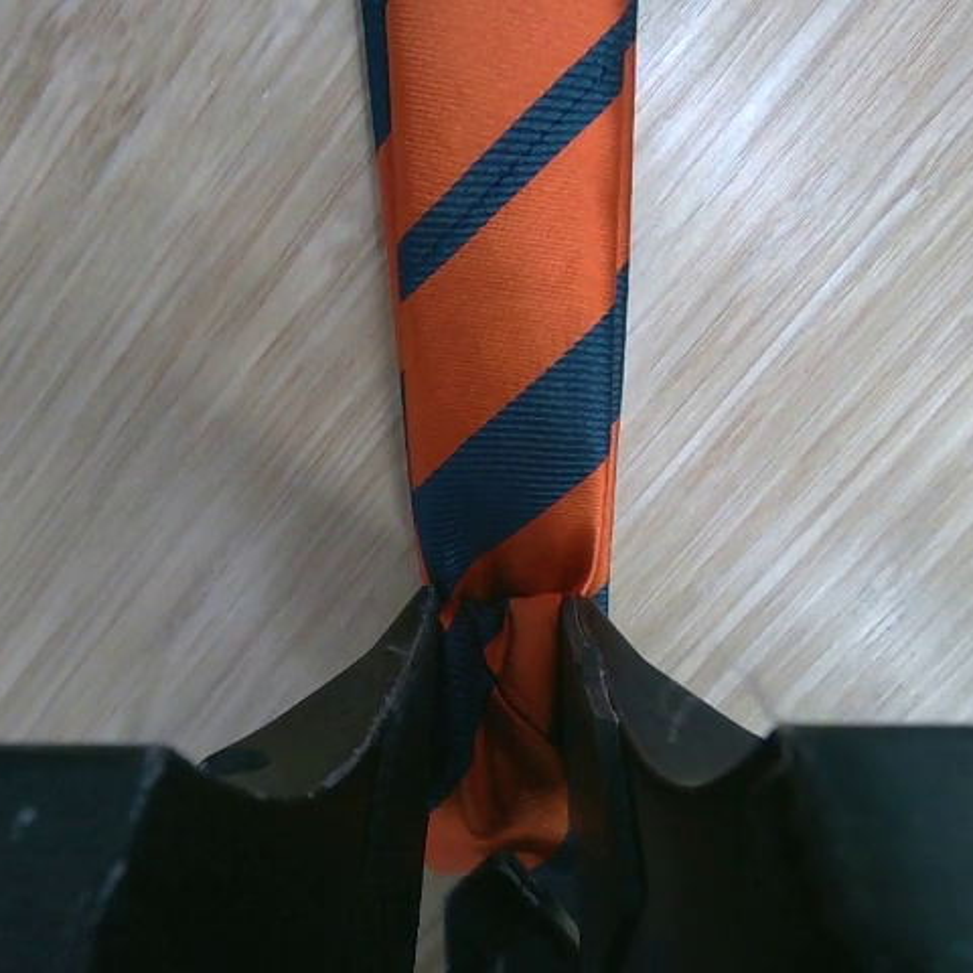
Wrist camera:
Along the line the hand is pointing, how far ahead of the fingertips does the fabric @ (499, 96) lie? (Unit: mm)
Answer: 38
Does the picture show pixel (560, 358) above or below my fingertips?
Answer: above
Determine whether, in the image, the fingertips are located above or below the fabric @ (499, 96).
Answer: below
